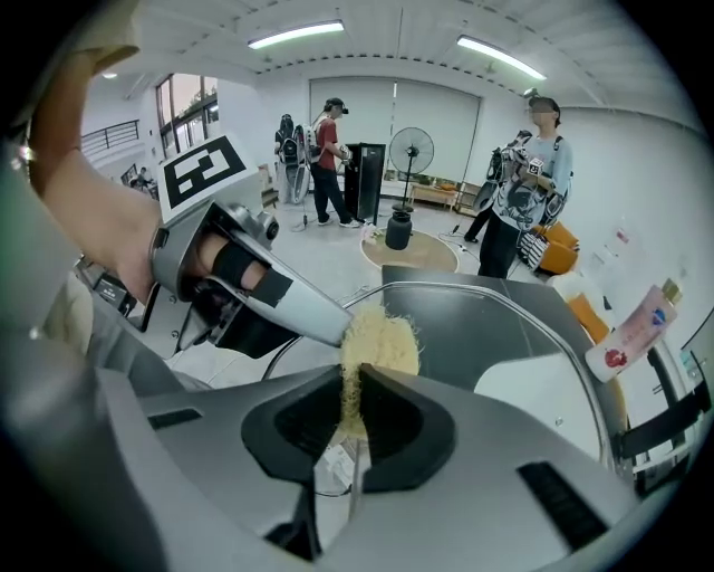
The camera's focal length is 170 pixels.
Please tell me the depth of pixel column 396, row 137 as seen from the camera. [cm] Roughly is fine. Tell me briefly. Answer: I'd estimate 222cm.
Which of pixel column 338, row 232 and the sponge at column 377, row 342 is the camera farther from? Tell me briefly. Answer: Pixel column 338, row 232 is farther.
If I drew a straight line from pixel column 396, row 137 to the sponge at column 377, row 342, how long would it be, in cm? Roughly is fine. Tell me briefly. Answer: Roughly 331cm.
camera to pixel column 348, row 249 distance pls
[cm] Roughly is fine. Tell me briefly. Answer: The camera is 185cm from pixel column 348, row 249.
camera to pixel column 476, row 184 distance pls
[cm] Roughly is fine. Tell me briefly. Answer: Its depth is about 293cm.
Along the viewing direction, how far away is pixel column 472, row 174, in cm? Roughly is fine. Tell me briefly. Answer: About 287cm.
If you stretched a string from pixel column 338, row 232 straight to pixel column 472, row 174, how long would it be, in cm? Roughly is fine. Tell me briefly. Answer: Close to 334cm.
